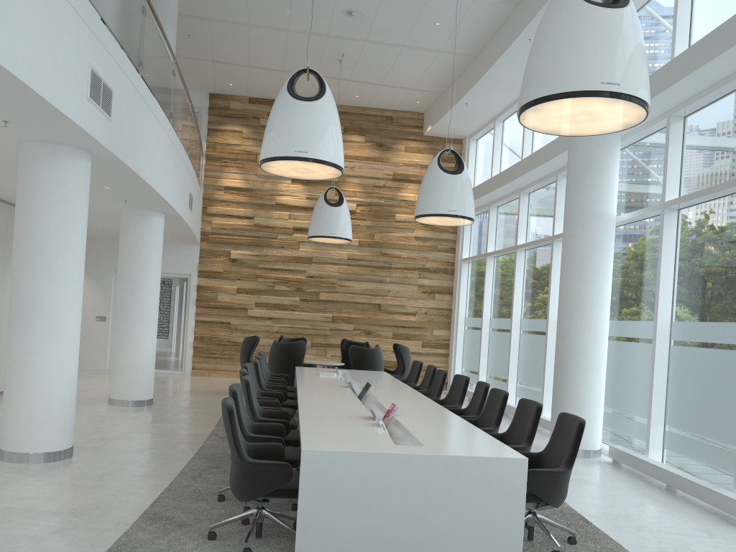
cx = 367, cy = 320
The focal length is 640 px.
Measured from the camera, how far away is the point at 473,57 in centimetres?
1209

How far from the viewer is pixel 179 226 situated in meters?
11.9

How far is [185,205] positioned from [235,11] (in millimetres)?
3414

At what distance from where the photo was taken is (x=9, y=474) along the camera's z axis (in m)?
5.72

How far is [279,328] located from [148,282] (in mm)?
5439

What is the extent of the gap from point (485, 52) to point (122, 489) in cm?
972

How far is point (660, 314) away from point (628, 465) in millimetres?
1819

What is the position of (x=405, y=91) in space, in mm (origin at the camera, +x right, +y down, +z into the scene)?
(838, -5073, 14150)

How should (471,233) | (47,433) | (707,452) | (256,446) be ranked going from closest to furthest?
(256,446), (47,433), (707,452), (471,233)

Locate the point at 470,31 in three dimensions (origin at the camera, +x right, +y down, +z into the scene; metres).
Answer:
(1.78, -5.01, 11.05)

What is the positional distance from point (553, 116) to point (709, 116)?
12.0ft

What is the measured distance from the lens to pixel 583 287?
26.9 feet

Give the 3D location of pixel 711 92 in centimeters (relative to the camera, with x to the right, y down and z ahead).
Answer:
(363, -241, 673)

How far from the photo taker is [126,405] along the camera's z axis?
989 centimetres

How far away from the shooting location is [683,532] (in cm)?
526

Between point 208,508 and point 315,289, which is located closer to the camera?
point 208,508

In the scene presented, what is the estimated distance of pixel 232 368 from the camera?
1516cm

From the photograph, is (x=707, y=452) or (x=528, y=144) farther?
(x=528, y=144)

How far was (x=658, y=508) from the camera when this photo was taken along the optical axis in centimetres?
597

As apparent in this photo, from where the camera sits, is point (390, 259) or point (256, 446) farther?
point (390, 259)

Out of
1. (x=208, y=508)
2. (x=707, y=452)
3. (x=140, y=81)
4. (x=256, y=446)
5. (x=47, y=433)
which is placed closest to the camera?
(x=256, y=446)

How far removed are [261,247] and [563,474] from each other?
463 inches

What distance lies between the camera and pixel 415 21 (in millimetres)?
10819
